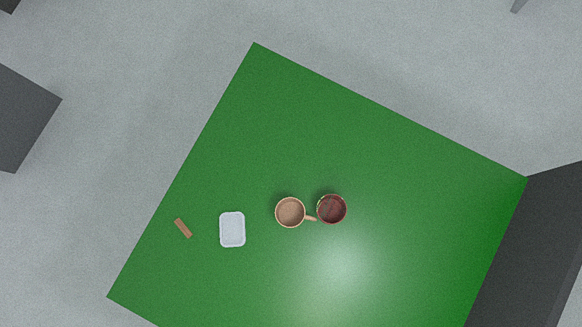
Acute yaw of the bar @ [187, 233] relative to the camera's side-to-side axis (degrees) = 49 degrees
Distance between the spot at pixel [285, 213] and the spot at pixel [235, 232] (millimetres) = 149 mm
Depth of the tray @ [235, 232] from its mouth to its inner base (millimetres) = 8 mm
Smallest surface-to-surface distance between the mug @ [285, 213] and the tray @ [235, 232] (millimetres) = 92 mm
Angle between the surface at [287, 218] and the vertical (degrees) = 90 degrees
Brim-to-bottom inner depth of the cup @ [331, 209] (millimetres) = 84 mm
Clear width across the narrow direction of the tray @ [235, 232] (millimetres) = 56 mm
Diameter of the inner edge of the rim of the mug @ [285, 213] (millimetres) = 76 mm
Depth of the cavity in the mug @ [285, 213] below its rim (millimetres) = 83 mm
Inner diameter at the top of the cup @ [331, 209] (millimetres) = 76 mm
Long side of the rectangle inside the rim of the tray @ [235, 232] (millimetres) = 82 mm
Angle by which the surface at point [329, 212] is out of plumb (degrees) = 90 degrees
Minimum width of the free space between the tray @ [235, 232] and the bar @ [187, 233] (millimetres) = 76 mm
